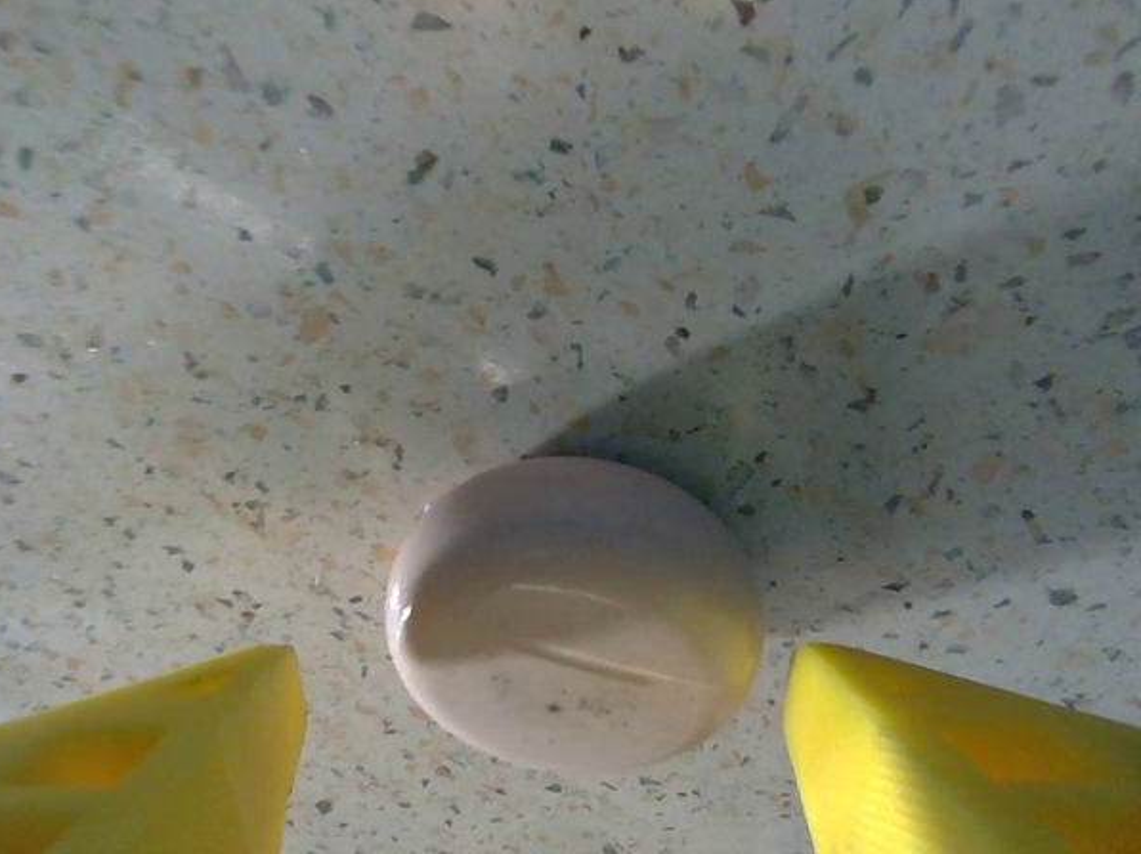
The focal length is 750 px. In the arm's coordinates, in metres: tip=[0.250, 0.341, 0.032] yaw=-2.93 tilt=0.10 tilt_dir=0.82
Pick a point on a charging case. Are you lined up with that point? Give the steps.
Charging case: at (574, 612)
Where the gripper would land: (543, 681)
Error right in the picture ≈ 0.004 m
Error up in the picture ≈ 0.013 m
Picture right, in the arm's axes = (cos(yaw), sin(yaw)) = (cos(-2.93), sin(-2.93)) = (-0.978, -0.210)
Picture up, in the arm's axes = (-sin(yaw), cos(yaw)) = (0.210, -0.978)
Move = error right × picture right + error up × picture up = 0.004 × (-0.978, -0.210) + 0.013 × (0.210, -0.978) = (-0.001, -0.014) m
Goal = tip + move = (0.250, 0.341) + (-0.001, -0.014) = (0.249, 0.327) m
Length of the move = √((-0.001)² + (-0.014)²) = 0.014 m
Lined up (within 0.02 m)? 0.014 < 0.02, so yes
